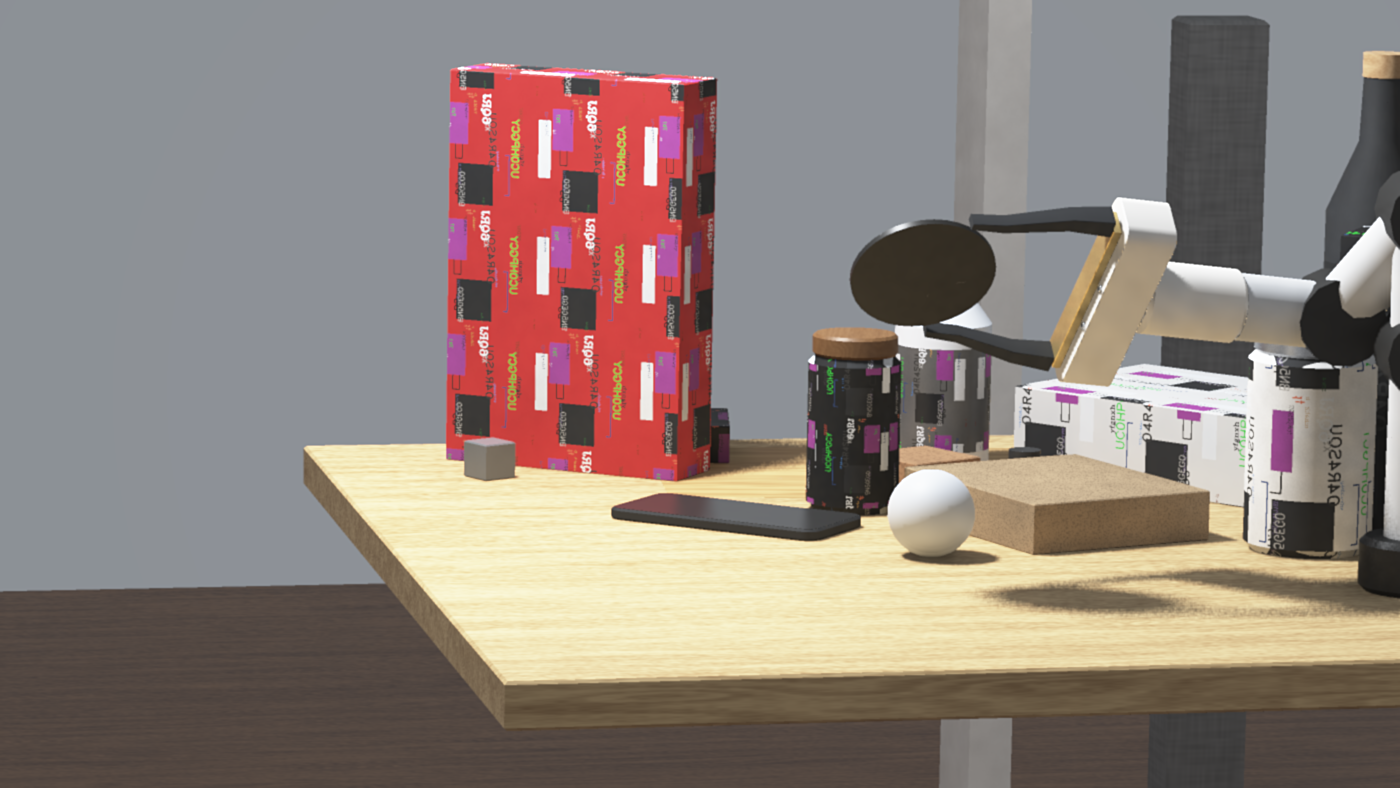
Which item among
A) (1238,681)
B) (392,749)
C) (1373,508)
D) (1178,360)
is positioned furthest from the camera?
(392,749)

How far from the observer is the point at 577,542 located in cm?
363.4

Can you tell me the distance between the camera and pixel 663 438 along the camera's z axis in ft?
12.72

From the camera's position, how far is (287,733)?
288.54 inches

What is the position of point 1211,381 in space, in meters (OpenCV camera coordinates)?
(0.369, -0.009, 3.970)

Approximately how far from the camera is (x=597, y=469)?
3902 millimetres

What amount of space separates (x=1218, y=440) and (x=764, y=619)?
0.55 metres

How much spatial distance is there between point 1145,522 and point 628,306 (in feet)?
1.43

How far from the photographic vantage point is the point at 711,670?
3.23m

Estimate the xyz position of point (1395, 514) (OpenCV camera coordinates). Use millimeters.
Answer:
(443, 77, 3499)

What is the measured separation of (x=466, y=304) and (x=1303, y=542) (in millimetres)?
665

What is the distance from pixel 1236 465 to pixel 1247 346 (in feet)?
4.53

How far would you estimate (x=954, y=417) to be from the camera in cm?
392.4

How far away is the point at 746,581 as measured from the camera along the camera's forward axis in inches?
138.07

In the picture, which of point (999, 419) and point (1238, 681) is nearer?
point (1238, 681)

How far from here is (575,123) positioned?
3.87 metres

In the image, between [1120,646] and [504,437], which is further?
[504,437]
